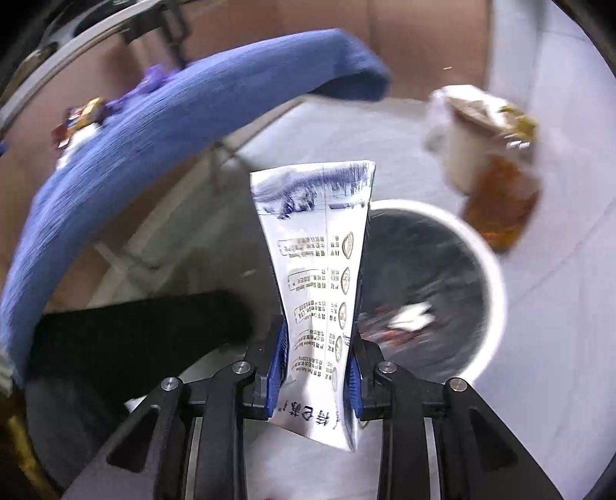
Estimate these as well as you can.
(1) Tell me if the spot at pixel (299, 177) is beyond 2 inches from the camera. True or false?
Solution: True.
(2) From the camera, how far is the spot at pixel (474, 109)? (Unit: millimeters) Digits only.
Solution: 422
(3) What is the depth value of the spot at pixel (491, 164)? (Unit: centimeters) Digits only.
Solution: 38.6
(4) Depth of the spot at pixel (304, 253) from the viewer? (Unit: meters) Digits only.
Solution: 0.098
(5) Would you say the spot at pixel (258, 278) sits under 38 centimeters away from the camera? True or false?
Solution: False.
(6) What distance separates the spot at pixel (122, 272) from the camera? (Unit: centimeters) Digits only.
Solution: 70.9
